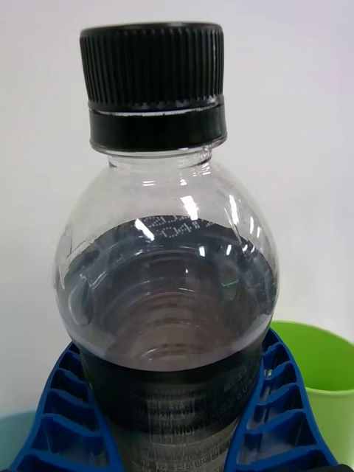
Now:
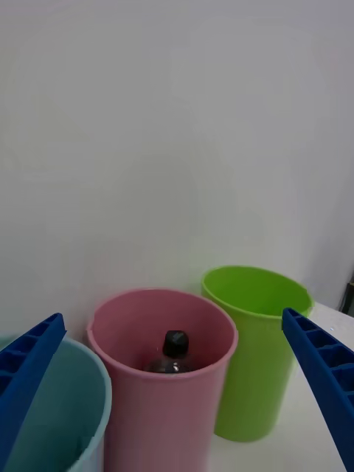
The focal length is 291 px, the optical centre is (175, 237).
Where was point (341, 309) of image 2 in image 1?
out of view
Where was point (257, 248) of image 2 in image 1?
[302, 298]
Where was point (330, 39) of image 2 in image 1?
out of view
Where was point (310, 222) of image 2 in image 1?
out of view
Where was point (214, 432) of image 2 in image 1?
out of view
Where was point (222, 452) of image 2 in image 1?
out of view
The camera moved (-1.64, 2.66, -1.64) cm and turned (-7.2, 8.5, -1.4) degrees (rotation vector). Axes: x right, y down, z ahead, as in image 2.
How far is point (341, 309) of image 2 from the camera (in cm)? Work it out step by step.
Match in image 1: out of view, so can't triangulate
Estimated depth ~ 133.7 cm
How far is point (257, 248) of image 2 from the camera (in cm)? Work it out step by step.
Match in image 1: (302, 298)
Lens distortion: small
Without the rotation = (302, 298) rotated by (7.2, -8.5, 1.4) degrees = (251, 261)
Disparity in y = 261 - 248 = 13 px
Pixels from centre = 261 - 237 = 24 px
Depth = (focal length * move down - pixels from centre * move ahead) / disparity = (291 * 2.66 - 24 * (-1.64)) / 13 = (774.06 - (-39.36)) / 13 = 813.42 / 13 = 62.6 cm
